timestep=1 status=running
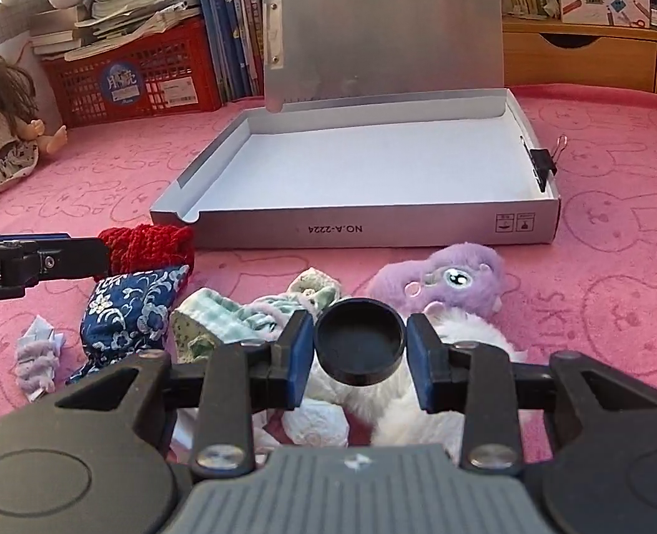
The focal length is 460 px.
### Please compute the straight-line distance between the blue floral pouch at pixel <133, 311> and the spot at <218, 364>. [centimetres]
18.8

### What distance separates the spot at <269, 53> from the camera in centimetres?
57.5

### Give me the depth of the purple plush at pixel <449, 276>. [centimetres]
23.4

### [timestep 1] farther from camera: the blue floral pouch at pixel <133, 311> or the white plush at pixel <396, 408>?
blue floral pouch

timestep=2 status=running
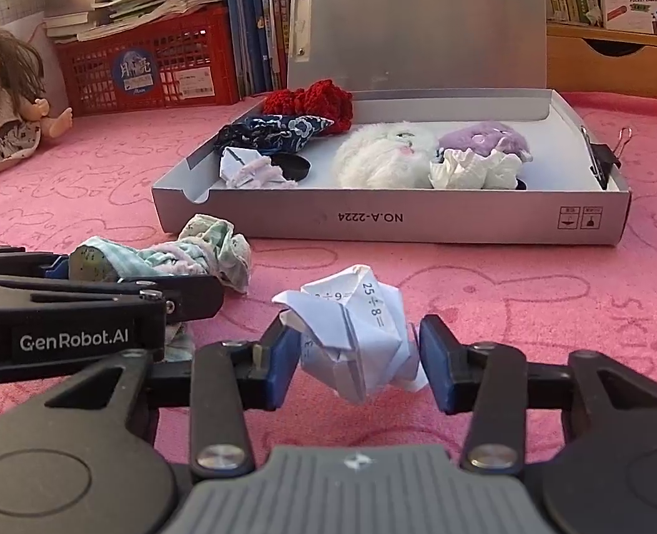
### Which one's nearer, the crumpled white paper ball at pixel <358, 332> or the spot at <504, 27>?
crumpled white paper ball at pixel <358, 332>

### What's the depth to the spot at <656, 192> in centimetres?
28.0

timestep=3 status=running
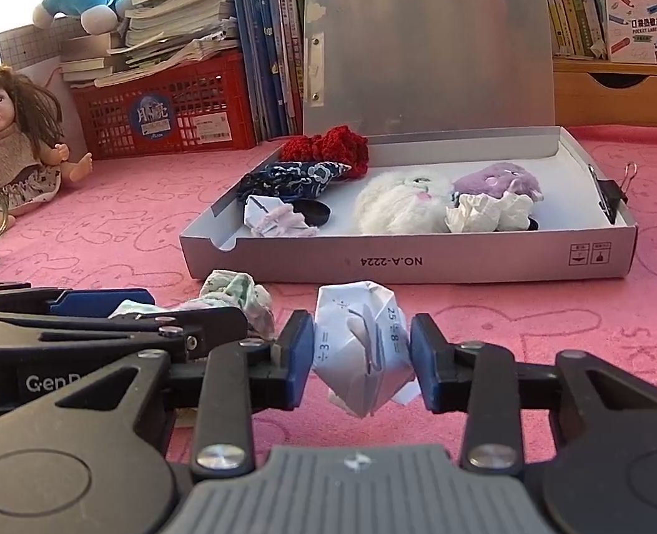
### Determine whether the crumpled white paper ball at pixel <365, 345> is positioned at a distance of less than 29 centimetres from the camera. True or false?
True.

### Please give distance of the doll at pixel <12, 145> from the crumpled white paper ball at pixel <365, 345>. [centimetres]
66.7

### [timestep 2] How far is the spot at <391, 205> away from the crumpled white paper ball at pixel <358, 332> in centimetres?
14.0

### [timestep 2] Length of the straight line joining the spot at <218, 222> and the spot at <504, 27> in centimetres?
39.8

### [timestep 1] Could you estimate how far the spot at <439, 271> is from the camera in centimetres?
23.8

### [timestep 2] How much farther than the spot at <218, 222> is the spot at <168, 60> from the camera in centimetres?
38.3

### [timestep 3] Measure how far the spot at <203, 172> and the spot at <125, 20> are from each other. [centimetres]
32.6

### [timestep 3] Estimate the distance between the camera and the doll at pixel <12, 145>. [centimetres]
55.2

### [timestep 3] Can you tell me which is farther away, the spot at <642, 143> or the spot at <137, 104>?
spot at <137, 104>

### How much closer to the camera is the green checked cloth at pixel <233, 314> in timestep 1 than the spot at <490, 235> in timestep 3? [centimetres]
4.1

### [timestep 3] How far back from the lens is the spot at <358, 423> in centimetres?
20.0

